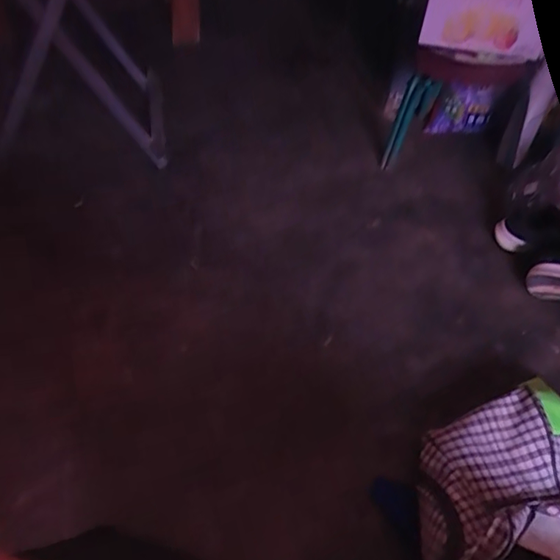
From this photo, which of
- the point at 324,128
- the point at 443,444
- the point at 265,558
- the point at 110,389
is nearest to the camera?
the point at 265,558

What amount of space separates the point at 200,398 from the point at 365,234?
453 mm

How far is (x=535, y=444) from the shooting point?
2.586 feet

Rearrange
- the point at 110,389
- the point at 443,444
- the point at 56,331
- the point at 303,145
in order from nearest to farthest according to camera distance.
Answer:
the point at 443,444 → the point at 110,389 → the point at 56,331 → the point at 303,145

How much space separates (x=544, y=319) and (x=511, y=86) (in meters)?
0.531

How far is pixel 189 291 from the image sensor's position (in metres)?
0.926

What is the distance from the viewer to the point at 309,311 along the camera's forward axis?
0.939 m

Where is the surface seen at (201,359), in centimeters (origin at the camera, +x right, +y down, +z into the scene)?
(-12.9, 13.1, 88.4)

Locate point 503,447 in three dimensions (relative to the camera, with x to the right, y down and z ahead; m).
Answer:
(0.328, 0.246, 0.788)

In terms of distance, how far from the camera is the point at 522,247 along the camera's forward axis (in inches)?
43.77

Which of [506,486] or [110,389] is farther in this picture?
[110,389]

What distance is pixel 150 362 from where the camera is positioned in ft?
2.853

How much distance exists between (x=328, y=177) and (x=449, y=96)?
1.337 feet

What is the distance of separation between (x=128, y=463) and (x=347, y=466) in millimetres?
346

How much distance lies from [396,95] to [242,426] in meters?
0.858

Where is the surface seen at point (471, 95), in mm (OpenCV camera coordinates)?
(456, -438, 1277)

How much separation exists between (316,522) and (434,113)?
1000 mm

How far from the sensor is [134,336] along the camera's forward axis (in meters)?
0.877

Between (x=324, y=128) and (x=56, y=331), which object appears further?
(x=324, y=128)

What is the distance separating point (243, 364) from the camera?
89.5 cm

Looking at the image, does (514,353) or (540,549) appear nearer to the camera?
(540,549)

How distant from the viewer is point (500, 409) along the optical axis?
0.818 meters

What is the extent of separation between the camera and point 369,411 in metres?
0.871
